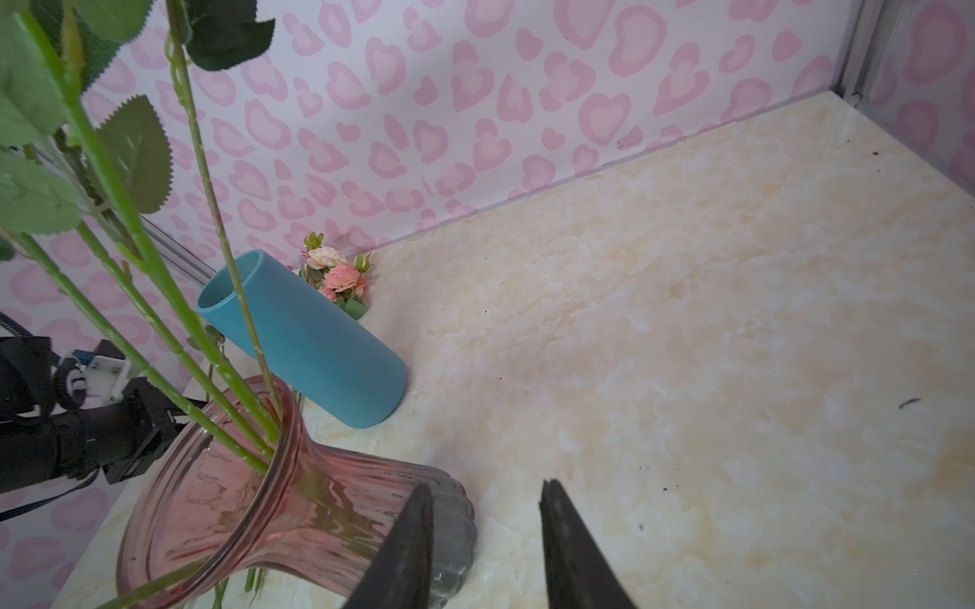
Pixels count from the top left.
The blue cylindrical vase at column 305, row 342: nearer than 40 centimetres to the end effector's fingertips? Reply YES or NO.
YES
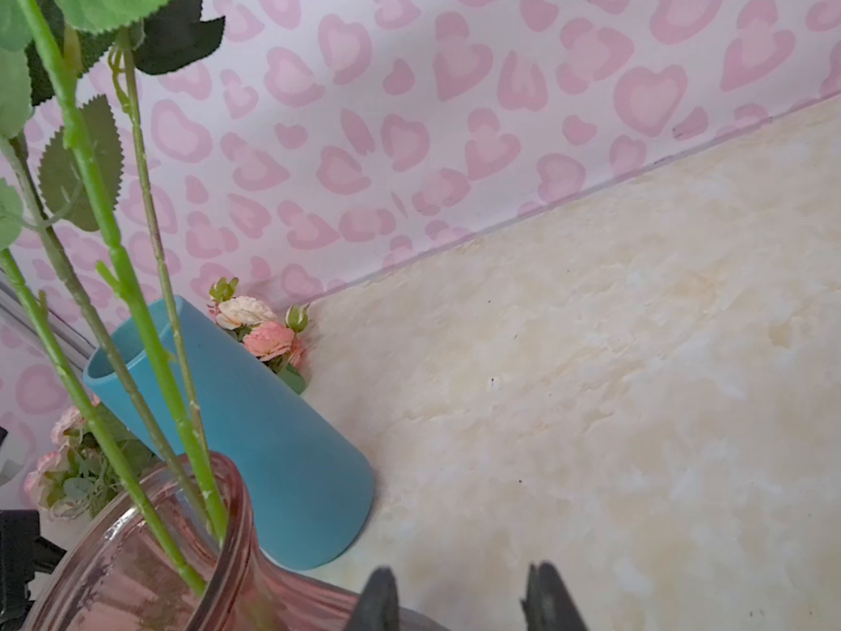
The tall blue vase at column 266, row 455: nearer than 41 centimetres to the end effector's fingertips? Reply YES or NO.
YES
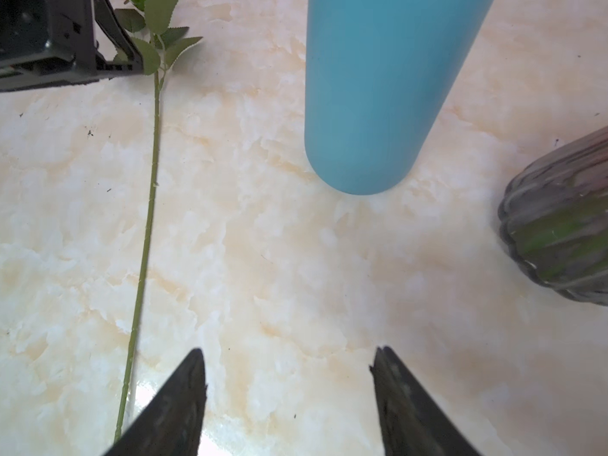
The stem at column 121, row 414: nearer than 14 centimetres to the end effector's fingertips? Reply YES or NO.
NO
